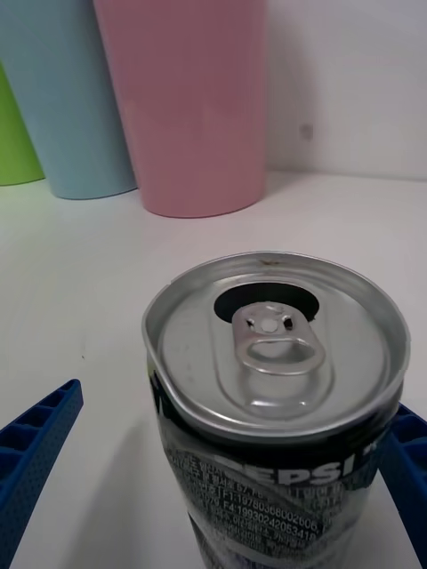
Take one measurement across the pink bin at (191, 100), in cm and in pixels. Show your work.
Real span ~ 14.0 cm
Edges: (119, 108), (264, 108)
Span in pixels = 264 - 119 = 145 px
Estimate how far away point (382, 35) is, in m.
0.344
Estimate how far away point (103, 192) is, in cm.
43.3
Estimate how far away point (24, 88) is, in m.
0.373
